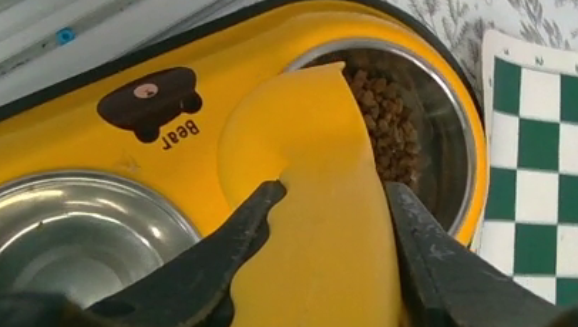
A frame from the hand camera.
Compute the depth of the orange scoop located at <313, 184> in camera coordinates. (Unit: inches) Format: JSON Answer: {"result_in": 5.5}
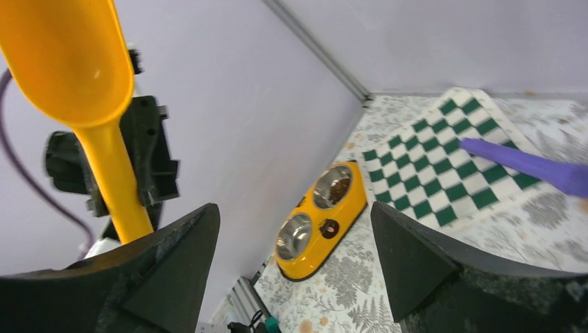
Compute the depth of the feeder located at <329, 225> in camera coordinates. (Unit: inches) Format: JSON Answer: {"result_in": 29.2}
